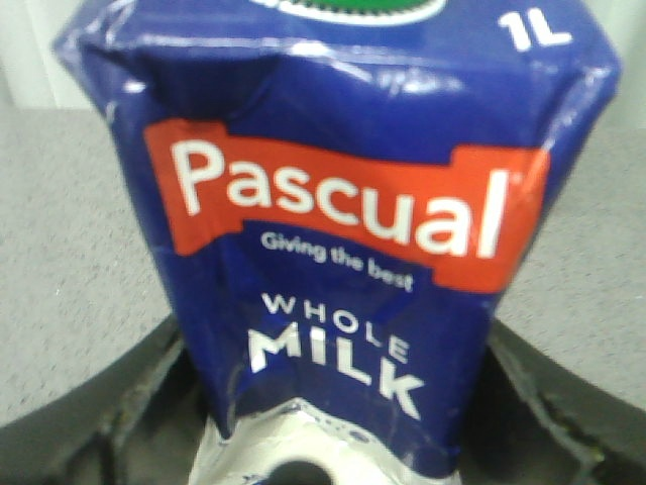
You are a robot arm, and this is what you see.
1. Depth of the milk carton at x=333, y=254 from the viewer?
Roughly 2.7 in
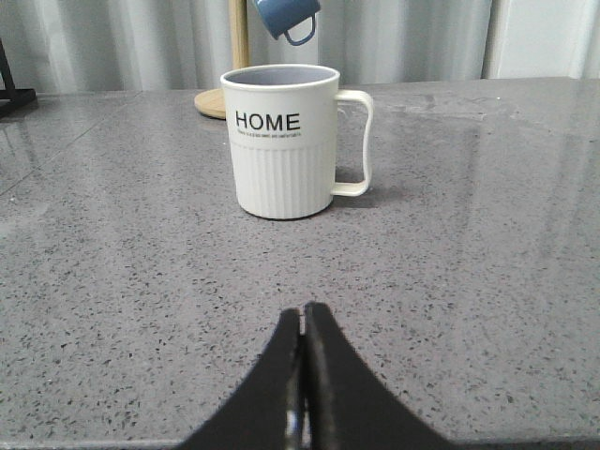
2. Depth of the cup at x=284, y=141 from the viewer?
Roughly 12.2 in
